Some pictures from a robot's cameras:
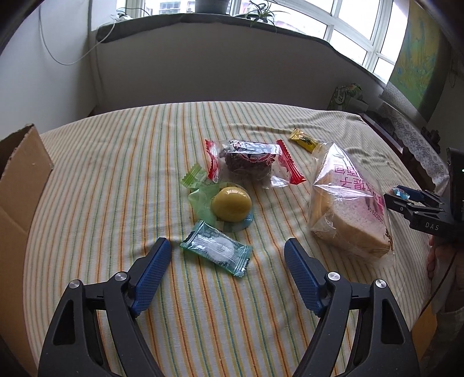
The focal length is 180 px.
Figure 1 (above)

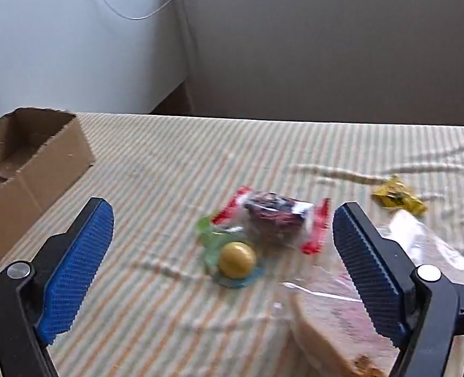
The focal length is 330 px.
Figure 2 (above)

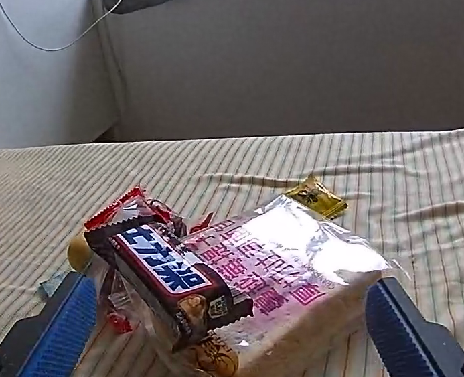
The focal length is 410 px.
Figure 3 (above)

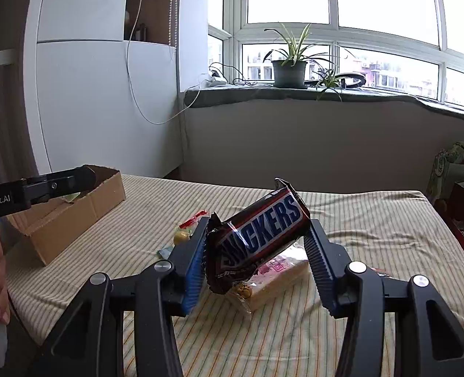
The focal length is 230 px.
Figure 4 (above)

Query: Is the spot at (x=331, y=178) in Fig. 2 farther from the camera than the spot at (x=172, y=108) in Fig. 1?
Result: yes
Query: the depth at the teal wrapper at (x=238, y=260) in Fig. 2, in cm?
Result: 22.8 centimeters
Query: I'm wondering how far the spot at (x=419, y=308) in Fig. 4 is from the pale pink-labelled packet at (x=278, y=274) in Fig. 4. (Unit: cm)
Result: 19.3 centimeters
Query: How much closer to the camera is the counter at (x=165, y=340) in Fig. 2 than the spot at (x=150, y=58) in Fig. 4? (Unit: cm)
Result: 45.9 centimeters
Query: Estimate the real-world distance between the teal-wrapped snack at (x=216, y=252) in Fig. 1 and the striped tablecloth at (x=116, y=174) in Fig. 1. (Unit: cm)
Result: 11.7 centimeters
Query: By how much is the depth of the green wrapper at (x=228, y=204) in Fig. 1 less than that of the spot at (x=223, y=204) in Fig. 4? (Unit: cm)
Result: 30.3 centimeters
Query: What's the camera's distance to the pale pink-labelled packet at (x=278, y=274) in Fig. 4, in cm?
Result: 22.9 centimeters
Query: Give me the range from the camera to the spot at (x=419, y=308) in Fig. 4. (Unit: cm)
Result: 4.5 centimeters
